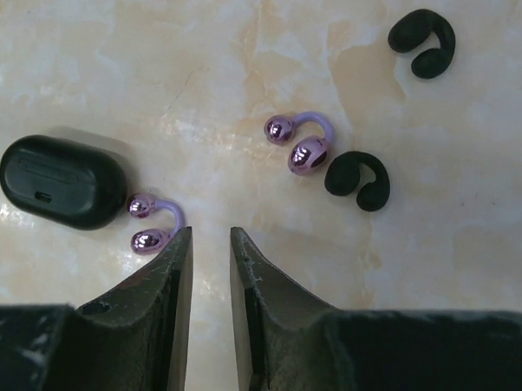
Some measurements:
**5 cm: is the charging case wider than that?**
No

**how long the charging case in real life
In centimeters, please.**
6 cm

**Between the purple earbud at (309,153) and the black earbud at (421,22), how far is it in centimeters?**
7 cm

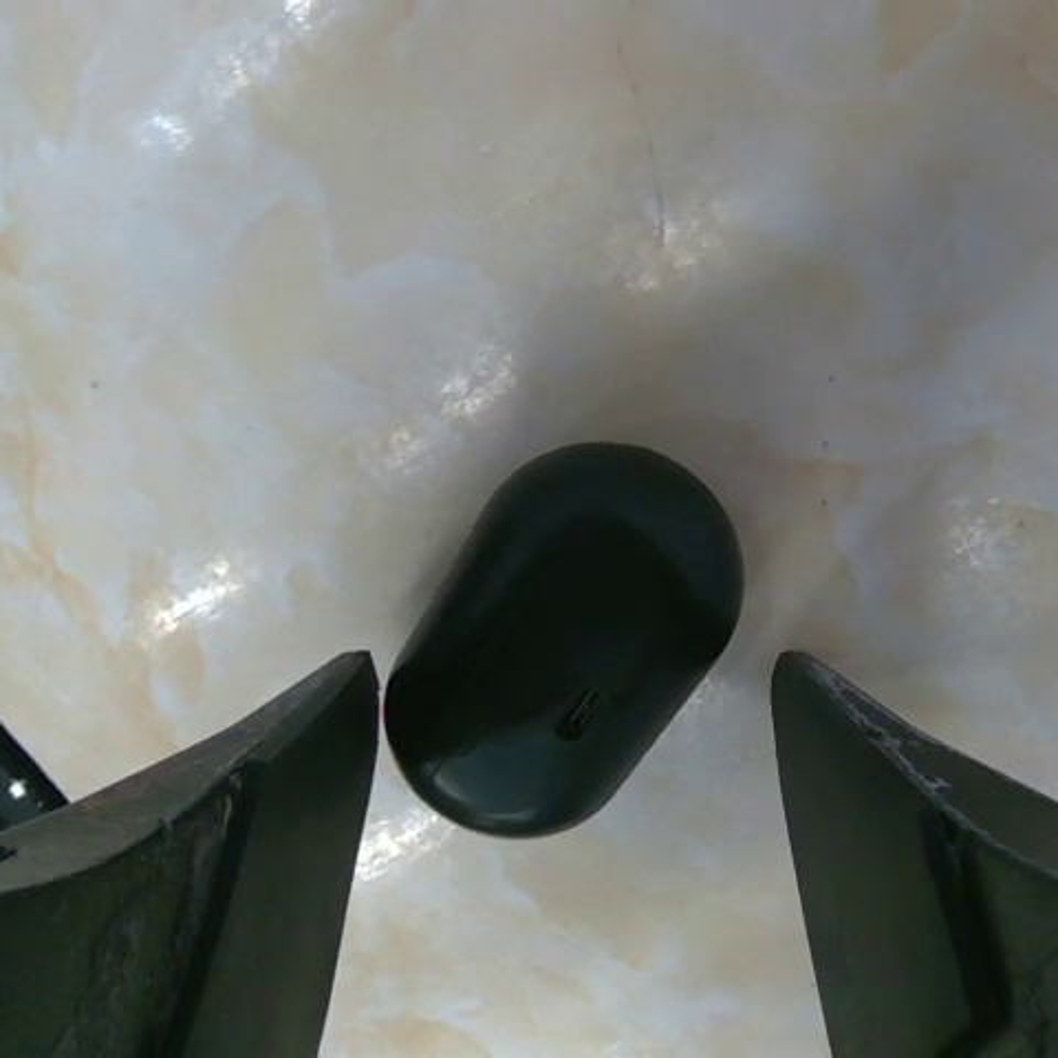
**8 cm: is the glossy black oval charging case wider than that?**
No

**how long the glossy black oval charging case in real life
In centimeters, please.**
6 cm

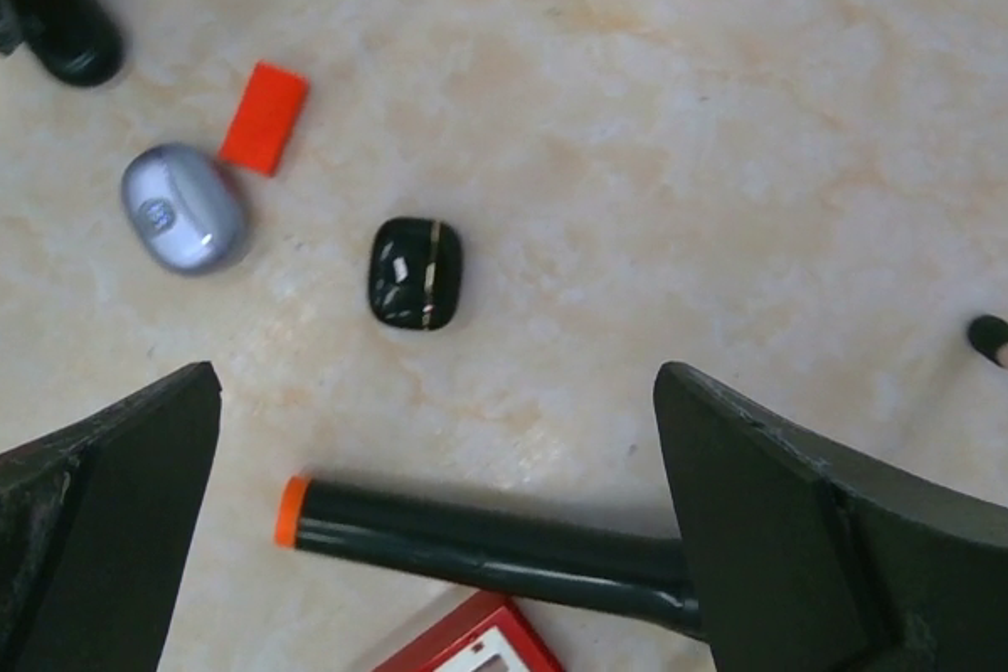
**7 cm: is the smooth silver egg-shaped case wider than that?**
No

